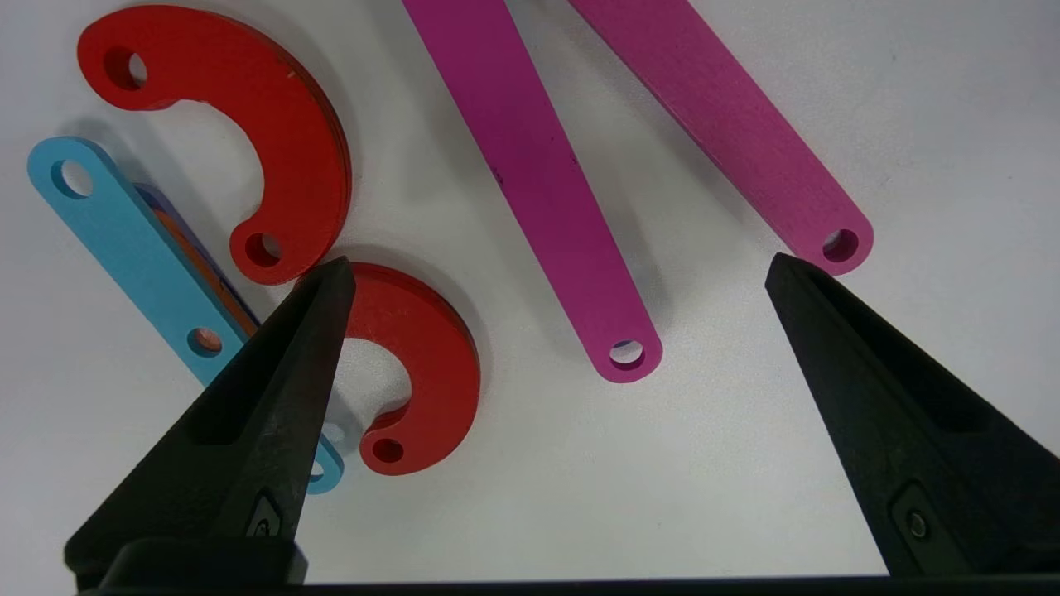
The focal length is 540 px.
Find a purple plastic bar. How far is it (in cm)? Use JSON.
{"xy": [469, 31], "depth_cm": 11.7}
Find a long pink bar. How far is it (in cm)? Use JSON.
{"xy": [657, 34], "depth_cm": 12.0}
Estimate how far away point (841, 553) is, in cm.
19.1
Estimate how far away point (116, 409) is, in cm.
17.4
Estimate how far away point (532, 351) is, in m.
0.161
